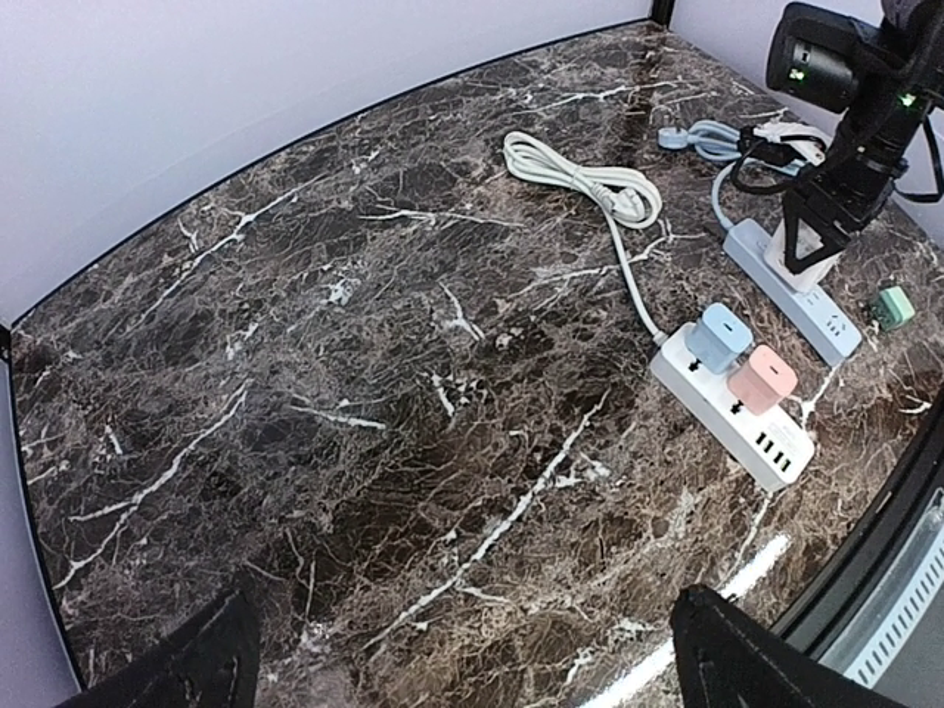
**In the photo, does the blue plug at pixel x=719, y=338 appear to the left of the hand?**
Nope.

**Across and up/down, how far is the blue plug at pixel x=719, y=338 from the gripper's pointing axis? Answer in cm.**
Right by 19.0 centimeters, then down by 4.2 centimeters.

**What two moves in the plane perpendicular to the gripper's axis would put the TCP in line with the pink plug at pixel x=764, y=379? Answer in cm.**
Right by 22.1 centimeters, then down by 6.2 centimeters.

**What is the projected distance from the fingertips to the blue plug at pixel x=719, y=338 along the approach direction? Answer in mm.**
261 millimeters.

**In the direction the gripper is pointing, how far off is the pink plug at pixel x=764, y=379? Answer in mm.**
230 millimeters.

